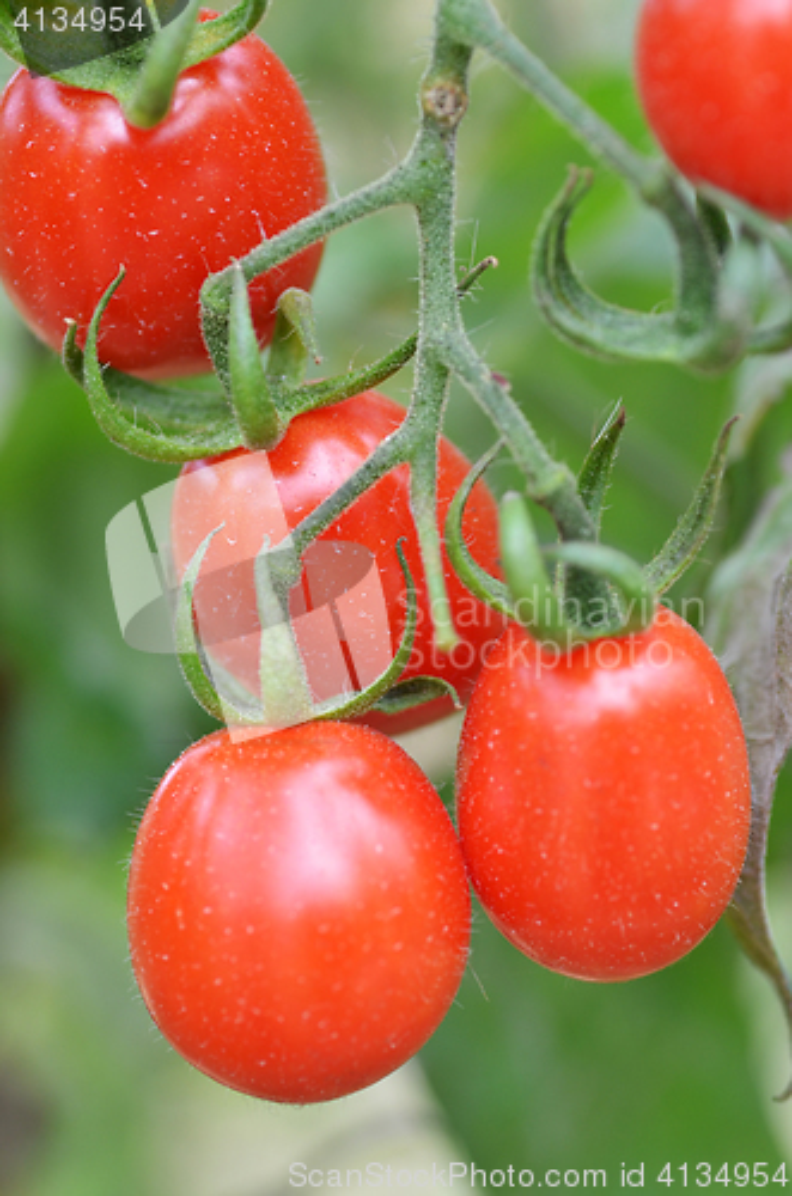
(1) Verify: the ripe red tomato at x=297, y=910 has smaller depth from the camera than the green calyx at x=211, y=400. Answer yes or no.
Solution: Yes.
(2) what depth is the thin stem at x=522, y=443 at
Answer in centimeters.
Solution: Roughly 16.0 centimeters from the viewpoint.
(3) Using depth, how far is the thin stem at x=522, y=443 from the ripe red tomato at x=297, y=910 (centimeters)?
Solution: 4.3 centimeters or so.
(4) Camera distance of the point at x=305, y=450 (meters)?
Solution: I'd say 0.182 meters.
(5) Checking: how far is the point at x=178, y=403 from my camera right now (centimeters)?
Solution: That's 18.8 centimeters.
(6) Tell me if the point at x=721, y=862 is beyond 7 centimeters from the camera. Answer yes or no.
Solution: Yes.
